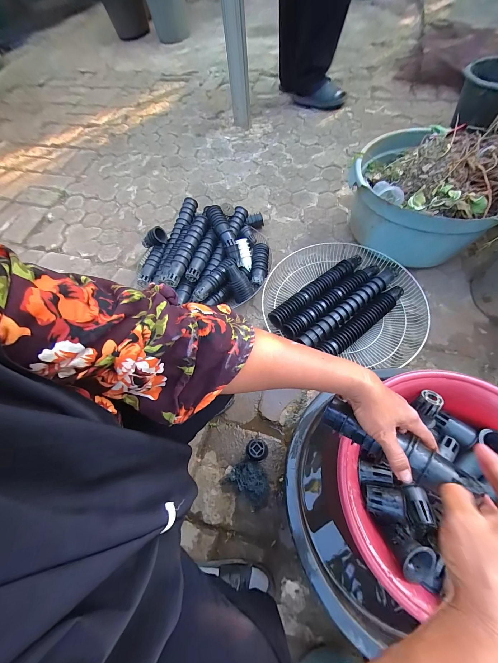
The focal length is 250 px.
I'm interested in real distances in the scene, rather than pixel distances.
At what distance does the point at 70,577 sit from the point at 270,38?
2.70 meters

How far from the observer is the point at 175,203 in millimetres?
1053

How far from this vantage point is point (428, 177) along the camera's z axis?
65.4 centimetres

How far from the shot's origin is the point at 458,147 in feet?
2.14

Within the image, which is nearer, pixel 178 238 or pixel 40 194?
pixel 178 238

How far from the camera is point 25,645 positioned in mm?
127

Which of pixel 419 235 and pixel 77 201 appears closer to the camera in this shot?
pixel 419 235

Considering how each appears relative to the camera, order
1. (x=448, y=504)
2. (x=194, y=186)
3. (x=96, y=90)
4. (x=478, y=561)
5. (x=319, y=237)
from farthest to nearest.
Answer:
(x=96, y=90), (x=194, y=186), (x=319, y=237), (x=448, y=504), (x=478, y=561)

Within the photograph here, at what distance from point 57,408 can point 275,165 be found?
1.24 metres

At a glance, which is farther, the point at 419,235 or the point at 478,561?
the point at 419,235

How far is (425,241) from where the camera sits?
2.228 feet

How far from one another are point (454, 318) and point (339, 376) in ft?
2.24

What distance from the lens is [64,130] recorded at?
1.35 meters

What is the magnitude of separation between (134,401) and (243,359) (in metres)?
0.12

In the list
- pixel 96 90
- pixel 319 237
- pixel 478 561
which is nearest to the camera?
pixel 478 561

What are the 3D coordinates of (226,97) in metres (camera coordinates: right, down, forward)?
(-0.135, -1.407, 1.491)

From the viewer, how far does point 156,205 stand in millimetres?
1048

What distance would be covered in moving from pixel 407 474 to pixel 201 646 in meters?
0.26

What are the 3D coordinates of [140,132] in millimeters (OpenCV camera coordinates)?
(-563, -1029, 1283)

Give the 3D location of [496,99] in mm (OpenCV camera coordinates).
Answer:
(903, -845, 904)

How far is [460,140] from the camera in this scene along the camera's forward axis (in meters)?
0.66

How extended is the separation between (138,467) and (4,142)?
213.5 cm

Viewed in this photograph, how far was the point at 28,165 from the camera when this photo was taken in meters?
1.27
